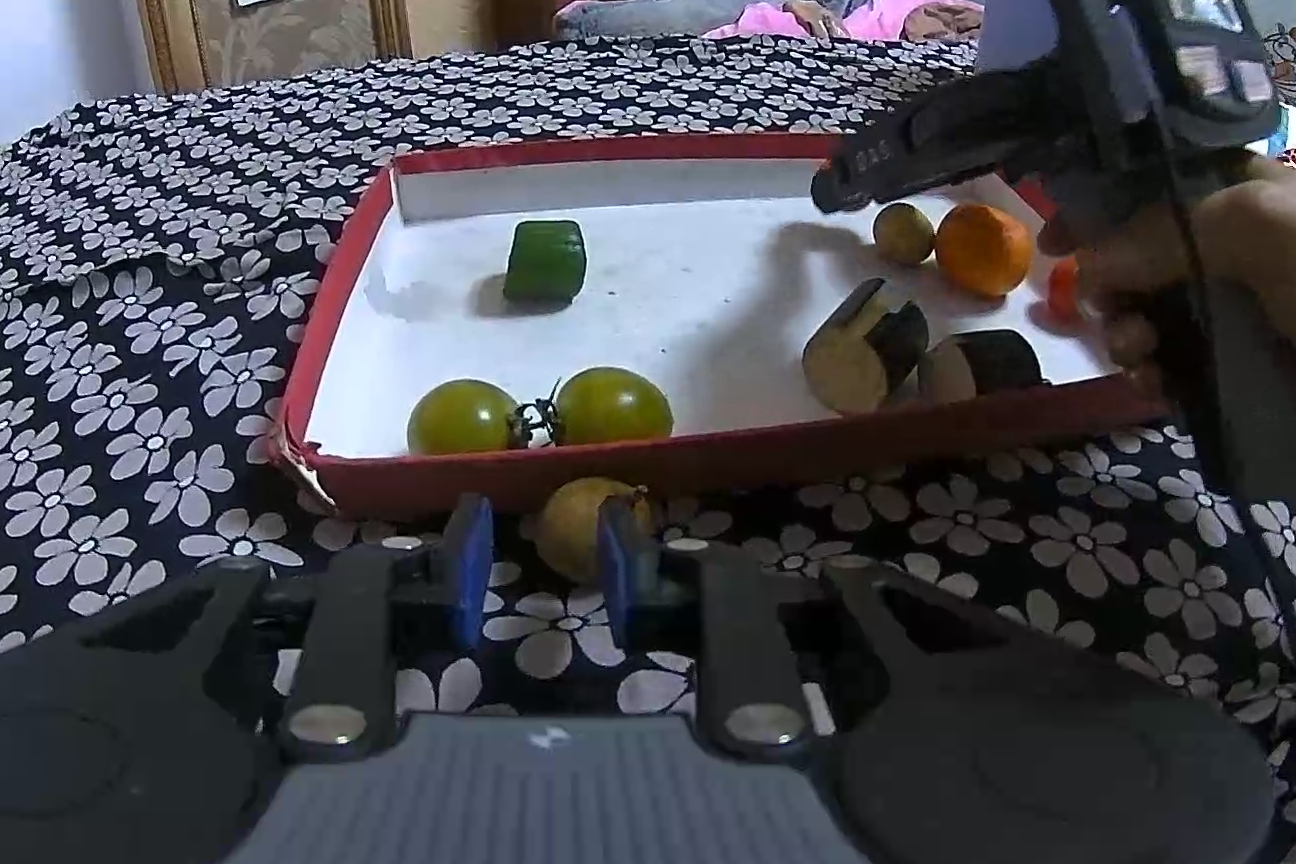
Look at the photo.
Sweeping a vertical line from the image's left edge toward its right, would it reach the green chunk before the small yellow fruit at pixel (x=901, y=231)?
Answer:
yes
If someone looked at this image through the back of the sheet, on which side of the green chunk would they see the small yellow fruit at pixel (x=901, y=231), right or left?
Answer:
left
